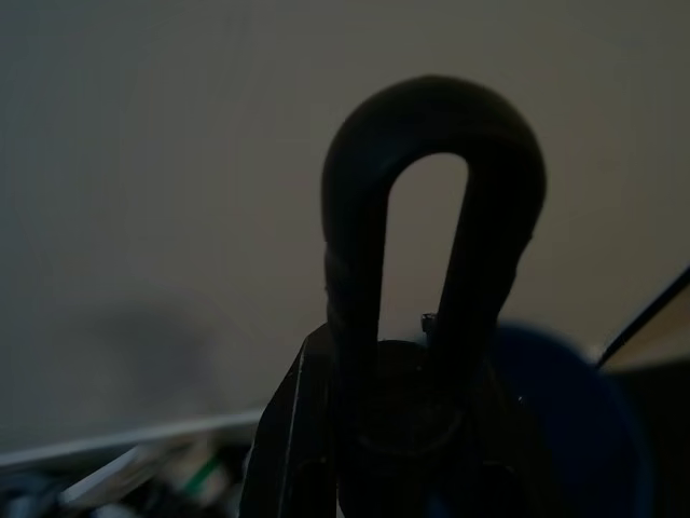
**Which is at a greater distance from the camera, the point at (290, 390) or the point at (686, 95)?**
The point at (686, 95), by depth.

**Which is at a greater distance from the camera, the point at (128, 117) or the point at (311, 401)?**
The point at (128, 117), by depth.

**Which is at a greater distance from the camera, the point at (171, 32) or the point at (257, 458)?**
The point at (171, 32), by depth.

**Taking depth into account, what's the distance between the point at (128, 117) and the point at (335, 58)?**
About 0.129 meters.

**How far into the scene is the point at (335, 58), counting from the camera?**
The camera is 0.260 meters from the point at (335, 58).

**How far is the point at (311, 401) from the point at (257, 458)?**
Around 0.012 meters.

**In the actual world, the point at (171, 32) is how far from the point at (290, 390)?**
Roughly 0.228 meters.

